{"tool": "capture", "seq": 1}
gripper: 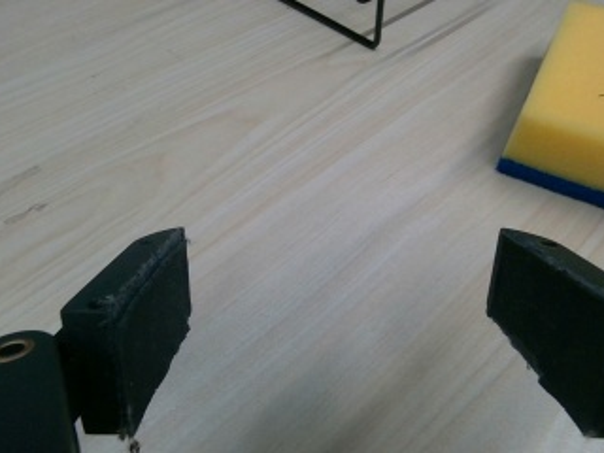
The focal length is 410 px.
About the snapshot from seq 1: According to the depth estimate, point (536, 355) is 3.3 in from the camera.
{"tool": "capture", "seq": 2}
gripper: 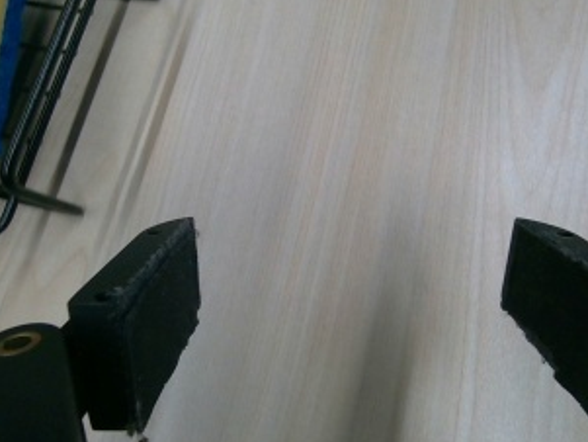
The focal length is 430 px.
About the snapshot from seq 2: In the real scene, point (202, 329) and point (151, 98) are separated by 3.9 in, point to point.
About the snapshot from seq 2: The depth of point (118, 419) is 2.8 in.
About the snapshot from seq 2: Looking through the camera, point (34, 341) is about 2.6 in away.
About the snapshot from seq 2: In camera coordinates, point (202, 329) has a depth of 6.3 in.
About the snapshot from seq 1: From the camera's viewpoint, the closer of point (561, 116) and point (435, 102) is point (561, 116).
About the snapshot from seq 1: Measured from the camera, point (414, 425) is 5.1 in away.
